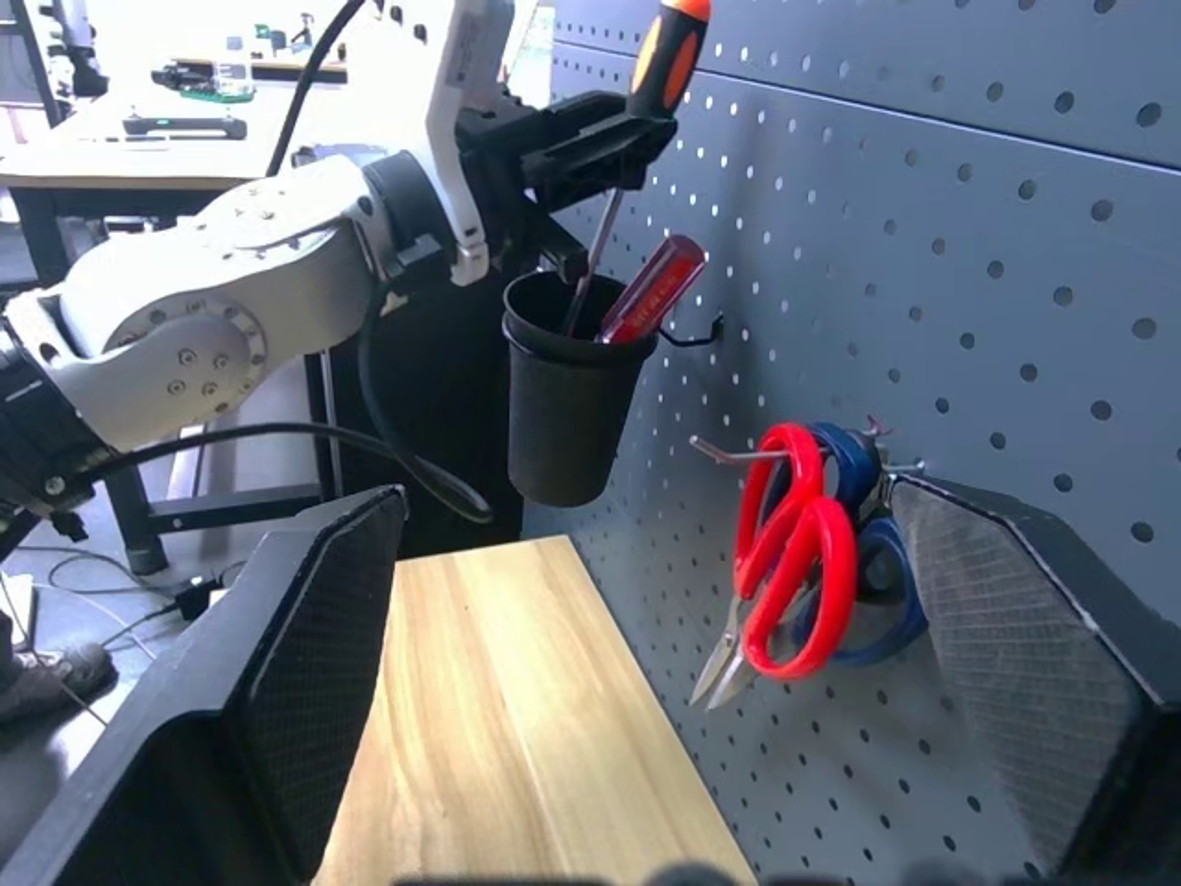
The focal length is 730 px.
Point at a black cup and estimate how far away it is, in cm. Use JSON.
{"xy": [563, 405], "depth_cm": 36.3}
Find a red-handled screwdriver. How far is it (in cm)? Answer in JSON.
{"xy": [646, 292], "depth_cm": 33.3}
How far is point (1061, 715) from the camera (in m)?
0.070
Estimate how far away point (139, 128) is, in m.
1.276
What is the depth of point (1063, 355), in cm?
19.9
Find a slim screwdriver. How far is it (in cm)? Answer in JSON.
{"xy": [668, 59], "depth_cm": 29.5}
